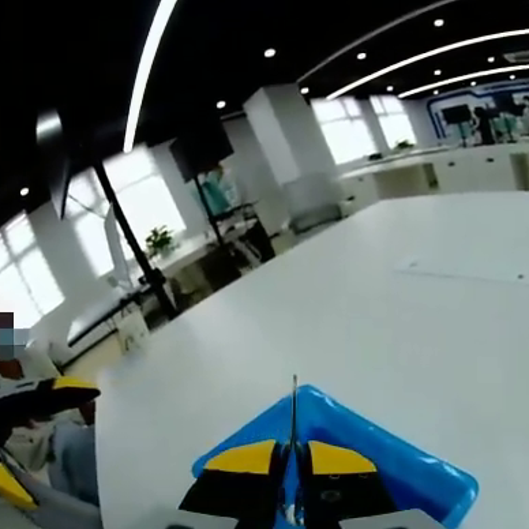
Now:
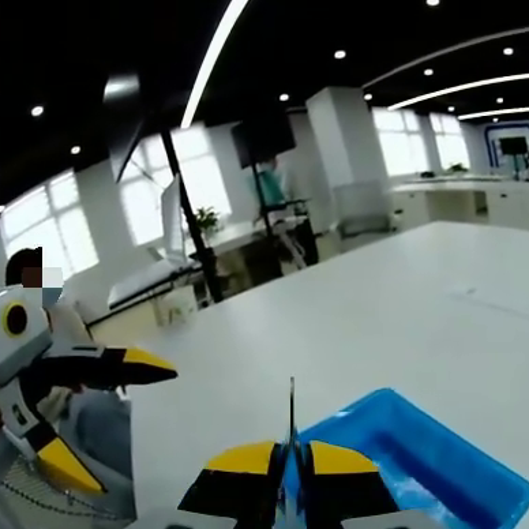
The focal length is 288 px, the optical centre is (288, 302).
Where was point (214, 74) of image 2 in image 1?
[147, 95]
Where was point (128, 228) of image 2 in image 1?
[88, 261]
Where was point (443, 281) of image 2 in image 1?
[385, 260]
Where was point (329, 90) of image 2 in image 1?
[264, 90]
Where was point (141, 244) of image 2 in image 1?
[102, 275]
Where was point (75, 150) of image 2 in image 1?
[24, 192]
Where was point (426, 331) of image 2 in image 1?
[366, 316]
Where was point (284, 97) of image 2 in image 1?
[221, 104]
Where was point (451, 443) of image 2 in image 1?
[378, 437]
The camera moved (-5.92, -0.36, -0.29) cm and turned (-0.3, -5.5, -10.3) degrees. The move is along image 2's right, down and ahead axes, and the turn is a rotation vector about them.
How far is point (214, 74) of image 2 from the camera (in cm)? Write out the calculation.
Match in image 1: (147, 95)
Lens distortion: too large to triangulate
Depth by eye ~ 257.5 cm
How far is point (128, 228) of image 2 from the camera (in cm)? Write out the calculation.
Match in image 1: (88, 261)
Lens distortion: too large to triangulate
Depth by eye ~ 362.7 cm
